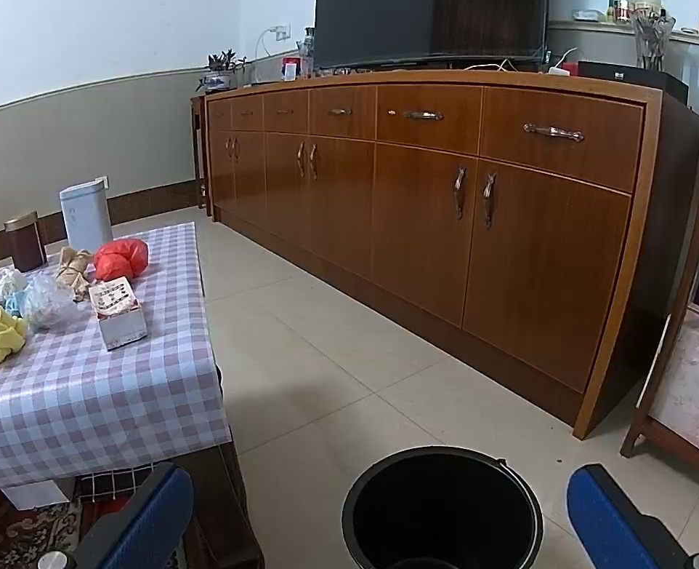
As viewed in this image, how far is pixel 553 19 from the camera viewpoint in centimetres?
106.9

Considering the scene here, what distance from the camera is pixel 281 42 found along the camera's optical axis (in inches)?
91.46

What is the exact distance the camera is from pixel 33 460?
1.130 feet

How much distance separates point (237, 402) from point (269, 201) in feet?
3.556

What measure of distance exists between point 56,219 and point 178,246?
238.4 cm

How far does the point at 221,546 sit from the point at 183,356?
0.973ft

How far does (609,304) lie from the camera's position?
0.774m

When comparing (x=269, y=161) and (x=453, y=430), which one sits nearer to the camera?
(x=453, y=430)

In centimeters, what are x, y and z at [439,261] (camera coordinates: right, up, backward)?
(23.5, 6.2, -115.9)

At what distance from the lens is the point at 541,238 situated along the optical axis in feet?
2.886

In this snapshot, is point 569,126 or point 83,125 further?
point 83,125

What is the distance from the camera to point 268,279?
5.689 ft

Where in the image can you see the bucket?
(442, 546)

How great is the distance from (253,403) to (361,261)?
61.7 centimetres

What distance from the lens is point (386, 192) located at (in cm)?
127.0

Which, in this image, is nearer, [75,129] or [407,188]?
[407,188]

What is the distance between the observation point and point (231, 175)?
7.327 ft

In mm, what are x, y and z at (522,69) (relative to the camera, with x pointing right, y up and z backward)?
(475, 625, -1098)
